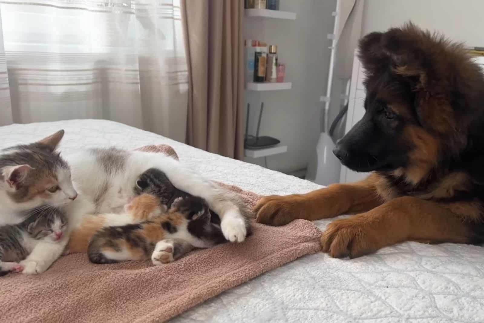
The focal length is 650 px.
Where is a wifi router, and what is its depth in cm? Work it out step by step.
Position in the image: (257, 138)
Edges: (248, 103), (262, 148)
Size in the image = sqrt((262 - 248)**2 + (148 - 103)**2) = 47 px
Physical size ~ 19.0 cm
Distance = focal length * physical size / size in the image = 650 * 19.0 / 47 = 262.8 cm
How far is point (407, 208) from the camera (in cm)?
107.4
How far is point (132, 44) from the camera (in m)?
2.07
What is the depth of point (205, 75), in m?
2.25
